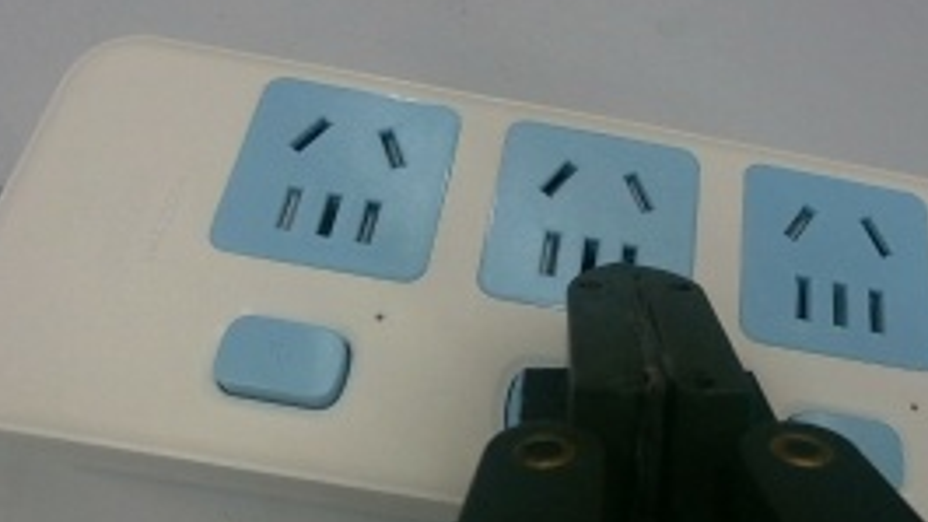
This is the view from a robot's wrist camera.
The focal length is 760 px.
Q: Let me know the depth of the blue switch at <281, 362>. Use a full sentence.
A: The distance between the lens and the blue switch at <281, 362> is 0.109 m.
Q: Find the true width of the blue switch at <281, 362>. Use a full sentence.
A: The real width of the blue switch at <281, 362> is roughly 0.012 m.
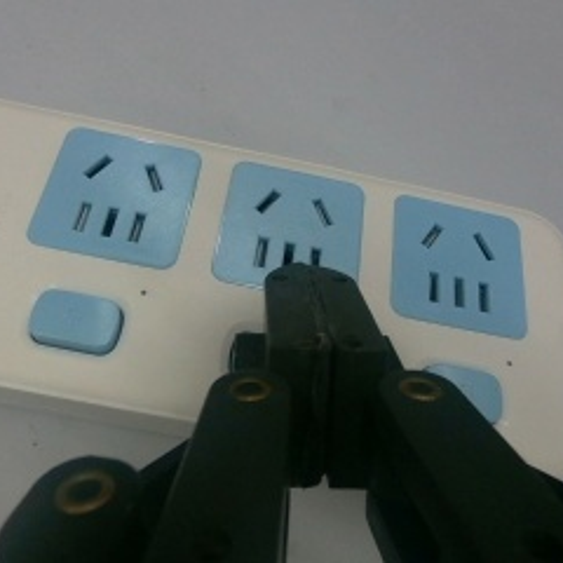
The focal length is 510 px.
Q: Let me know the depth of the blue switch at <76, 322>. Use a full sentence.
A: The distance between the lens and the blue switch at <76, 322> is 0.105 m.
